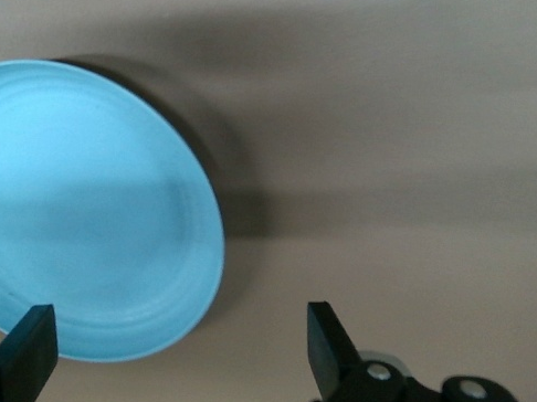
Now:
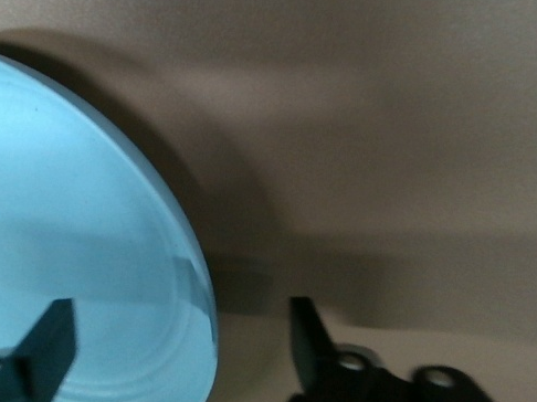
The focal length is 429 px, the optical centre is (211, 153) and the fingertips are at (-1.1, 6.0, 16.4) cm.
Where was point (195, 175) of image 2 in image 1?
[206, 144]
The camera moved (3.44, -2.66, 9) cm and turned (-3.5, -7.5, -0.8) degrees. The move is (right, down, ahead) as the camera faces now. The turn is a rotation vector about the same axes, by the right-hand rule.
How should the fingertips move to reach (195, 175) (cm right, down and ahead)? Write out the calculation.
Match in image 1: (206, 144)
Lens distortion: small
With the camera's turn undone = (206, 144) rotated by (3.5, 7.5, 0.8) degrees = (263, 118)
Disparity in x = 263 - 195 = 68 px
Pixels from centre = 263 - 211 = 52 px
Depth = (focal length · move right - pixels from centre · move ahead) / disparity = (429 · 3.44 - 52 · 9) / 68 = (1475.76 - 468) / 68 = 1007.76 / 68 = 14.8 cm
Right of the camera = (x - centre x) · depth / focal length = (195 - 211) · 14.8 / 429 = -0.6 cm
Down from the camera = (y - centre y) · depth / focal length = (175 - 153) · 14.8 / 429 = 0.8 cm
From the fingertips = (right, down, depth) - fingertips = (-0.6, 0.8, 14.8) - (-1.1, 6.0, 16.4) = (0.5, -5.2, -1.6) cm
Between the fingers? no
